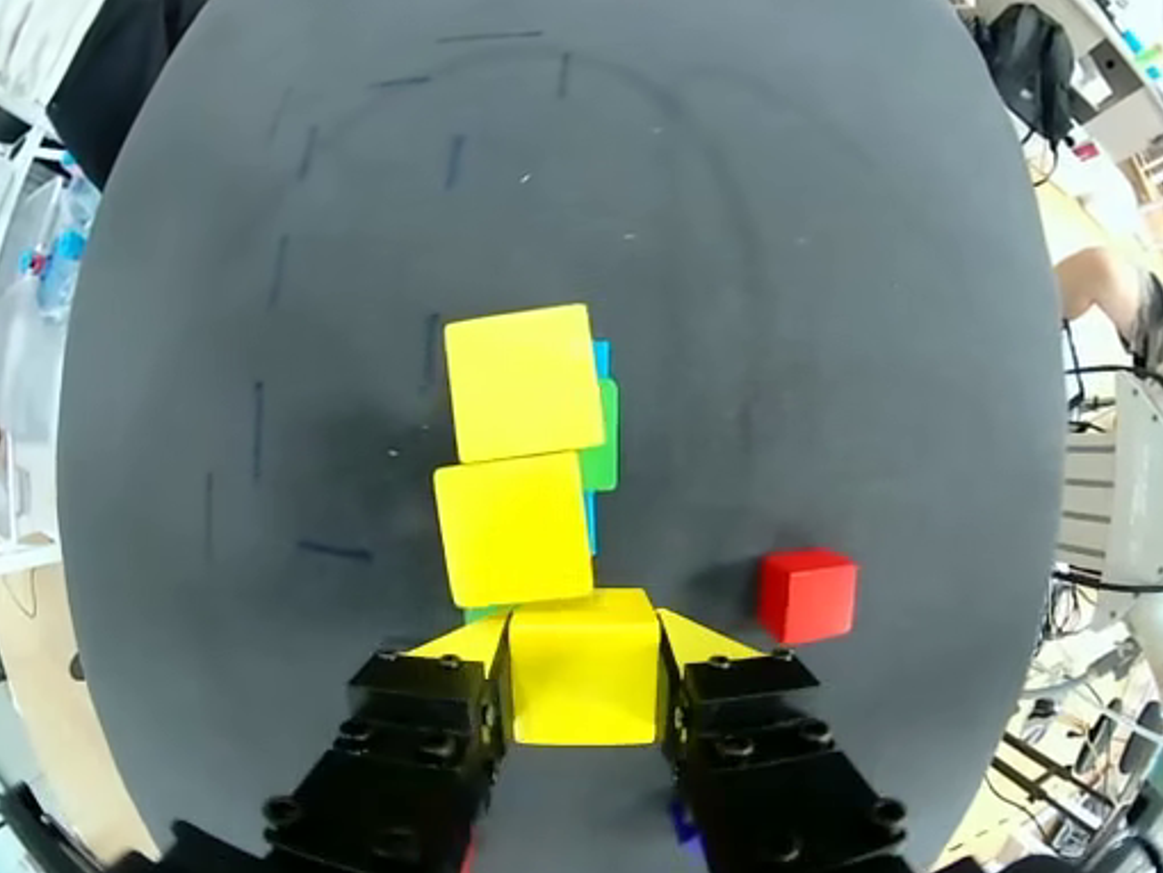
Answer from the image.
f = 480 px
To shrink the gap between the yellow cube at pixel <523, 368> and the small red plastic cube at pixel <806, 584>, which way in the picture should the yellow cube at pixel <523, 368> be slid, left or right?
Right
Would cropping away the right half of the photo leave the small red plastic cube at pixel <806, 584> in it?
No
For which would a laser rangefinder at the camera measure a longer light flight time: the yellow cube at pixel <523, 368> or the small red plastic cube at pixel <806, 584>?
The small red plastic cube
